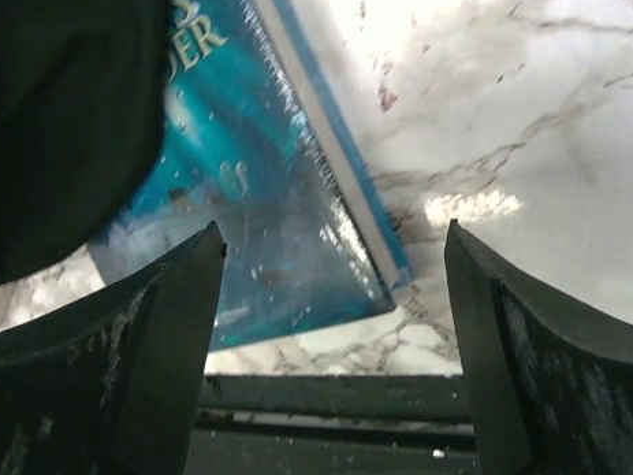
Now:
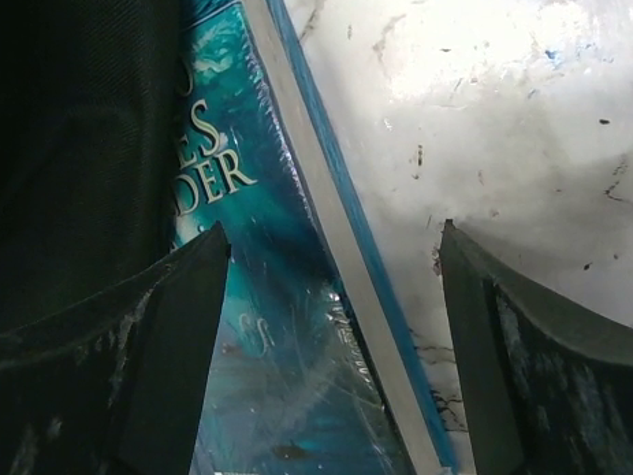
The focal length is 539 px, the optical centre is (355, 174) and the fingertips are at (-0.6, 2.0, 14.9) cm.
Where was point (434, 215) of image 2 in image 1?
[378, 59]
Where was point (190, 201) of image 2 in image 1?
[169, 73]
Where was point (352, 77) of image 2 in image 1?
out of view
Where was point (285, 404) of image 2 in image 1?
[265, 235]
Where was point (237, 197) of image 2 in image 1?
[210, 59]
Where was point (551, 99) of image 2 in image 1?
out of view
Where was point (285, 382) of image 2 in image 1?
[263, 216]
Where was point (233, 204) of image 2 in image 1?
[207, 66]
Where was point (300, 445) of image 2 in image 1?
[281, 268]
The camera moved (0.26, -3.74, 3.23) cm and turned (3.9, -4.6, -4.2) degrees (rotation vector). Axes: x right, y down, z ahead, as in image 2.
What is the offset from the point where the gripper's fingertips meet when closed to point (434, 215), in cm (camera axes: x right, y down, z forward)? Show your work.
Match in image 1: (378, 59)
Lens distortion: small
With the camera's turn undone = (378, 59) rotated by (-3.9, 4.6, 4.2) degrees = (428, 100)
Disparity in y = 100 − 215 = -115 px
Pixels from centre = 100 − 174 = -74 px
Depth = (focal length × move down − pixels from centre × move ahead) ÷ disparity = (539 × (-3.74) − (-74) × 3.23) ÷ (-115) = (-2015.86 − (-239.02)) ÷ (-115) = -1776.84 ÷ (-115) = 15.5 cm
Right of the camera = (x − centre x) × depth ÷ focal length = (434 − 355) × 15.5 ÷ 539 = 2.3 cm
Down from the camera = (y − centre y) × depth ÷ focal length = (215 − 174) × 15.5 ÷ 539 = 1.2 cm
Offset = (right, down, depth) − fingertips = (2.3, 1.2, 15.5) − (-0.6, 2.0, 14.9) = (2.9, -0.8, 0.6) cm
Is that point where the fingertips would close? maybe
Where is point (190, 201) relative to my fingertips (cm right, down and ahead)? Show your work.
Match in image 1: (169, 73)
Lens distortion: small
With the camera's turn undone = (169, 73) rotated by (-3.9, 4.6, 4.2) degrees = (224, 101)
Disparity in y = 101 − 201 = -100 px
Pixels from centre = 101 − 174 = -73 px
Depth = (focal length × move down − pixels from centre × move ahead) ÷ disparity = (539 × (-3.74) − (-73) × 3.23) ÷ (-100) = (-2015.86 − (-235.79)) ÷ (-100) = -1780.07 ÷ (-100) = 17.8 cm
Right of the camera = (x − centre x) × depth ÷ focal length = (190 − 355) × 17.8 ÷ 539 = -5.4 cm
Down from the camera = (y − centre y) × depth ÷ focal length = (201 − 174) × 17.8 ÷ 539 = 0.9 cm
Offset = (right, down, depth) − fingertips = (-5.4, 0.9, 17.8) − (-0.6, 2.0, 14.9) = (-4.8, -1.1, 2.9) cm
Is that point where the fingertips would close? no
